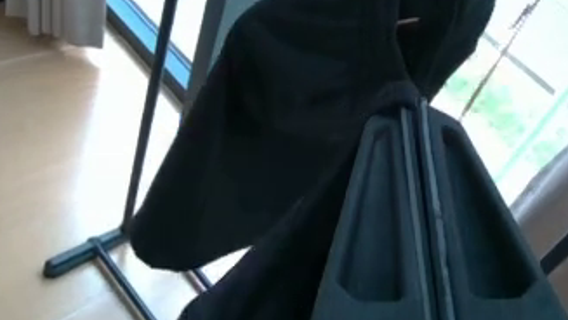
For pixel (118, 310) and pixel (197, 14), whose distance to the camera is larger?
Pixel (197, 14)
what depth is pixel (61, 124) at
1.60 m
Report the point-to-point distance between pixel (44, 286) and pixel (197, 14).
0.81 m
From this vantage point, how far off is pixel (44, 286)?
1.32 m
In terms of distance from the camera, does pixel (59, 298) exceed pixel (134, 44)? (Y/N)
N
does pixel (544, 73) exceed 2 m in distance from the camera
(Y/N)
N
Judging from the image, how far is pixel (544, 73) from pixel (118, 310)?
1.03 m
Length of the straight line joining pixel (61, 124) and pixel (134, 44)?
0.36 m
